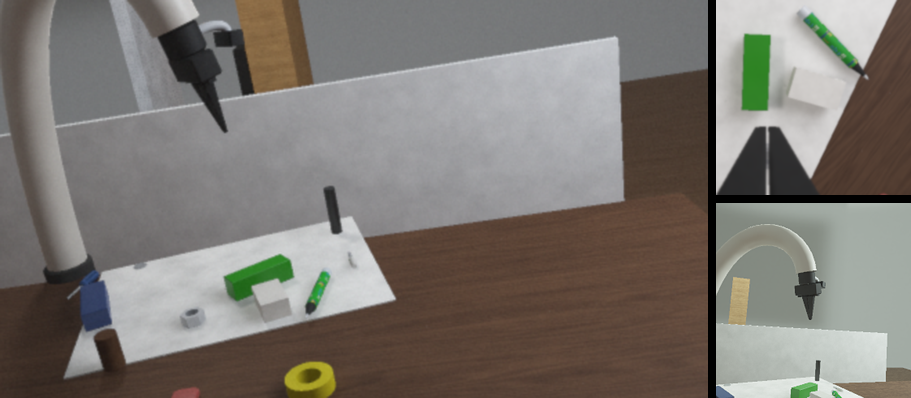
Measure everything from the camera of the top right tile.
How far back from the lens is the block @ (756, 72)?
33.9 cm or so.
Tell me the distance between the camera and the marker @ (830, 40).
Somewhere near 37.0 cm.
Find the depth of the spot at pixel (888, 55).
Maybe 41.7 cm.
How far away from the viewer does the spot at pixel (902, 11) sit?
Close to 40.7 cm.
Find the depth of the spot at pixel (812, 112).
Roughly 40.5 cm.
